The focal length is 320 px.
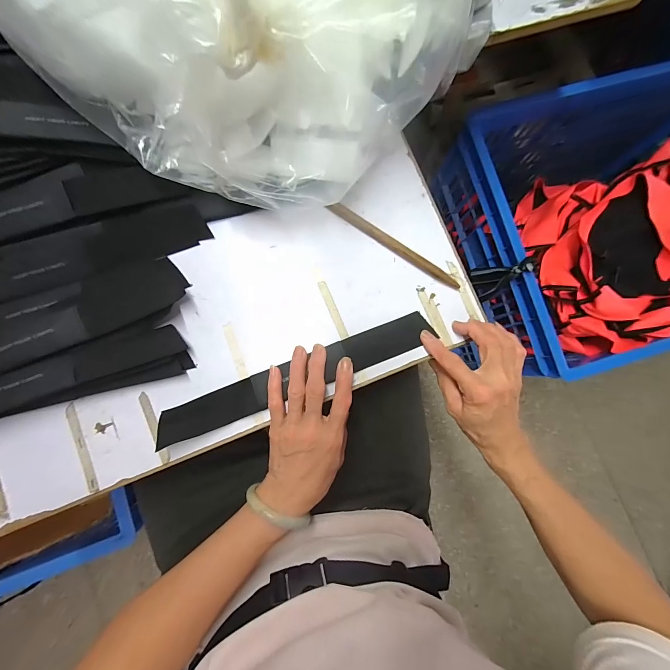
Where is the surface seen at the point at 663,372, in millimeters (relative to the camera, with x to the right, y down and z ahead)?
(1163, 132, 1138)

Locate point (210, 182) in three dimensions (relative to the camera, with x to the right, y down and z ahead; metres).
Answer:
(-0.132, -0.162, 0.341)

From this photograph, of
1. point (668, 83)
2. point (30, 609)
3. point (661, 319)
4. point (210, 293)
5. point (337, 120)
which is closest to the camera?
point (337, 120)

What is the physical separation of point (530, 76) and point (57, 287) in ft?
5.17

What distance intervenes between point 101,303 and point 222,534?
259 millimetres

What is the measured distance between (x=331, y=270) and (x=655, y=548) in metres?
1.50

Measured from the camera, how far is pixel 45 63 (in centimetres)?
28.1

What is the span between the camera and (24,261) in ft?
1.09

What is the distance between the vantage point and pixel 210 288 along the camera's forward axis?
35.9cm

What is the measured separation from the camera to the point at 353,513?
36.8 cm

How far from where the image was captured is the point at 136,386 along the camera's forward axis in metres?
0.34

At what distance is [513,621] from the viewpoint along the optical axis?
998 millimetres

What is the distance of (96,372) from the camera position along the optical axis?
0.31 meters

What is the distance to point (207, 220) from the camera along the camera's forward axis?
1.193 ft

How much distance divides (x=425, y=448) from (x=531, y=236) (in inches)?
21.58

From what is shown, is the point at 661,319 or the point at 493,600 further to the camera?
the point at 493,600

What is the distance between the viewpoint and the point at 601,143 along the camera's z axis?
997 mm

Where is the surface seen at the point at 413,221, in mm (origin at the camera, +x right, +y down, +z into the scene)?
(93, -135, 383)

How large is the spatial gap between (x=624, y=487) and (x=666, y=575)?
0.983ft

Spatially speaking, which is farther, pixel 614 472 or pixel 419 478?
pixel 614 472

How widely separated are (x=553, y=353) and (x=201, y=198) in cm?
69.9

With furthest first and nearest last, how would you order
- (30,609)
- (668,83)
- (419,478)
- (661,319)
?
(30,609)
(668,83)
(661,319)
(419,478)

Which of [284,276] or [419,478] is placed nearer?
[284,276]
